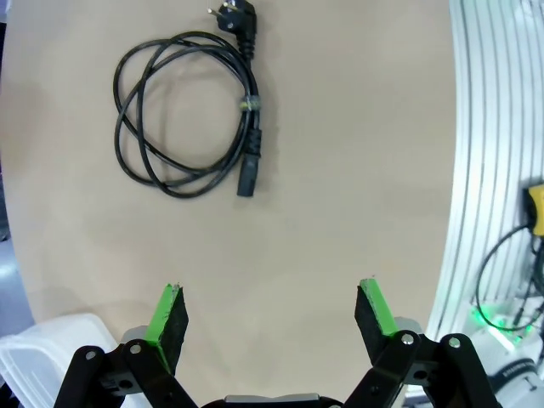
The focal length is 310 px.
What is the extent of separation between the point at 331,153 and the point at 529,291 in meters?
0.500

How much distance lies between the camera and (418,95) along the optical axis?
27.0 cm

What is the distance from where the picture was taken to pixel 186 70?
0.284 m

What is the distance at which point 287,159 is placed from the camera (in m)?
0.297

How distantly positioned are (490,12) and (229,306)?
2.017 ft

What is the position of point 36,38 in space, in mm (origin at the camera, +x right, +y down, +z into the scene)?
(-320, -235, 283)

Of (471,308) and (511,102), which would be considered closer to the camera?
(511,102)

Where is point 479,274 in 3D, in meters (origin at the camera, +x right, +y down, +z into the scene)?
(0.375, 0.114, 0.455)

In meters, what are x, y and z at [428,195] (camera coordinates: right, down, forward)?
(0.165, -0.016, 0.292)

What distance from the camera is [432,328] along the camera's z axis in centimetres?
48.9

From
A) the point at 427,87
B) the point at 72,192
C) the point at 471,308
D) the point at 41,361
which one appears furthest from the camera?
the point at 471,308

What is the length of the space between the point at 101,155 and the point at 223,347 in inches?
10.79

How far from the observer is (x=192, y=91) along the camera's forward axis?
289mm

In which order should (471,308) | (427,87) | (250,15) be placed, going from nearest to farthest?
1. (250,15)
2. (427,87)
3. (471,308)

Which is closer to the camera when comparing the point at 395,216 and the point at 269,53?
the point at 269,53

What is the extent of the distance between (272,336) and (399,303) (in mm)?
153

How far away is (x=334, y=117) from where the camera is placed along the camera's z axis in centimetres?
28.4

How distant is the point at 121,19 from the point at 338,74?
0.820ft

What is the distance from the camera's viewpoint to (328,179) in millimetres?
299

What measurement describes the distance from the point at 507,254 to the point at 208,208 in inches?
20.47

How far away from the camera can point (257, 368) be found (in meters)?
0.361

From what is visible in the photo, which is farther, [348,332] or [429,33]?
[348,332]

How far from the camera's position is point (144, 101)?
11.61 inches
